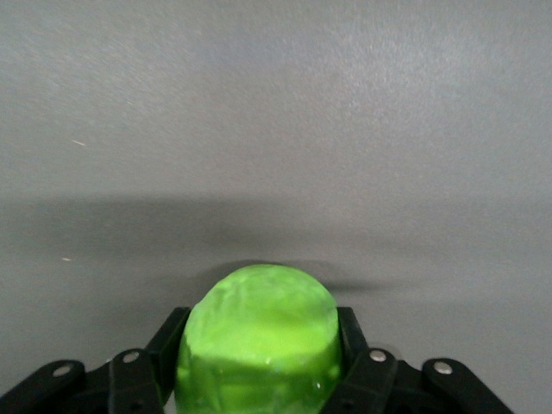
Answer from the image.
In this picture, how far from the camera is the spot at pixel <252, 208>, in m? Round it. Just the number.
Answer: 0.17
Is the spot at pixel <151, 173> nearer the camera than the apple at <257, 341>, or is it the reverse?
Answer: apple at <257, 341>
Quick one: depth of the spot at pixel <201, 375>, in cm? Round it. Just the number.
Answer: 11
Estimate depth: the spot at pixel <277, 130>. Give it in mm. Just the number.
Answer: 167
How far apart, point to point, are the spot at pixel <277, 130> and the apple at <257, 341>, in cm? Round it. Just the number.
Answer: 10
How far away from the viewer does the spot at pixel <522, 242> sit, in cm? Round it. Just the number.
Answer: 18
